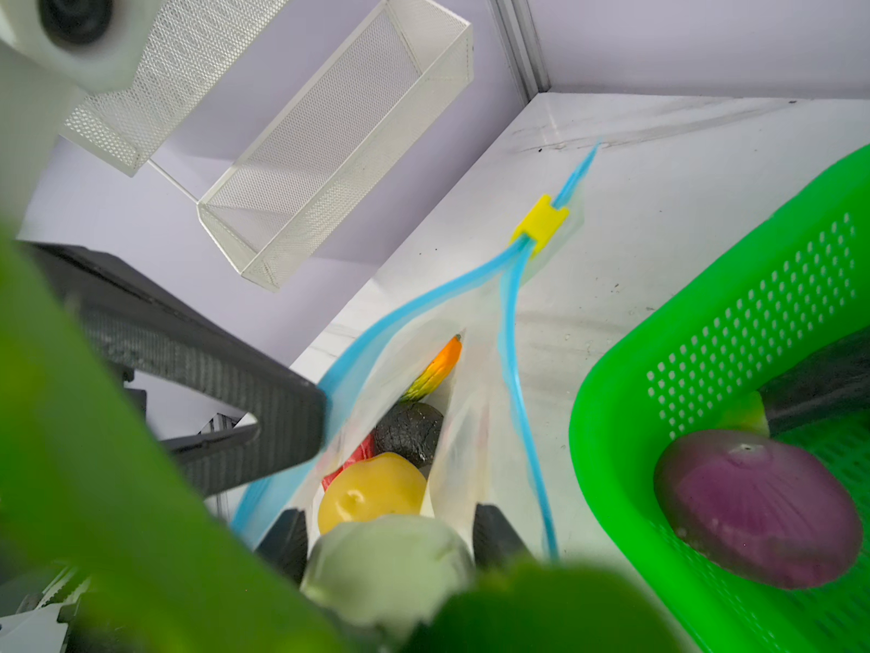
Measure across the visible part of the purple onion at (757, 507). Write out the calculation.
Actual span: about 6.4 cm
Edges: (737, 575), (778, 442)
Apparent span = sqrt((778 - 737)^2 + (575 - 442)^2) = 139 px
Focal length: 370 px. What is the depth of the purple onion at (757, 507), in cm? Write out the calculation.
Depth = focal length * actual span / apparent span = 370 * 6.4 / 139 = 17.0 cm
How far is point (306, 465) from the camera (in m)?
0.092
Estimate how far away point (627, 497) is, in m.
0.182
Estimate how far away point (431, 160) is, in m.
0.568
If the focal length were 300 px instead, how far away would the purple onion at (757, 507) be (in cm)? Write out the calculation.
Depth = focal length * actual span / apparent span = 300 * 6.4 / 139 = 13.8 cm
